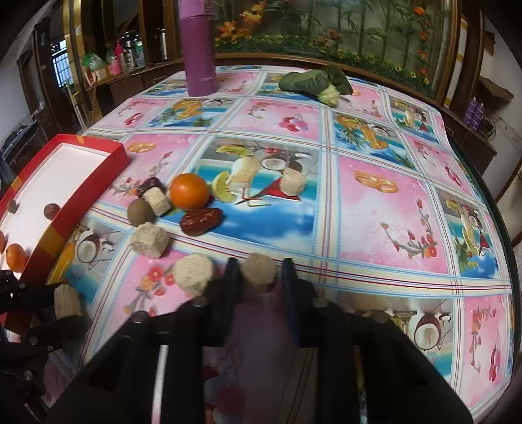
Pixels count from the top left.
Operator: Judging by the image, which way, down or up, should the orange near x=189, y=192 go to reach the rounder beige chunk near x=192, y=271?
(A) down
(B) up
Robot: A
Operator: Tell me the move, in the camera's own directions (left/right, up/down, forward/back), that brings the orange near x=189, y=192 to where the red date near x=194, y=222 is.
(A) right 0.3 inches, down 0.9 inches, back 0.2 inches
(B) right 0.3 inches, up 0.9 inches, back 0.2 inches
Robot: A
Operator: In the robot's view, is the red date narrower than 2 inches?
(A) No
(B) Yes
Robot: B
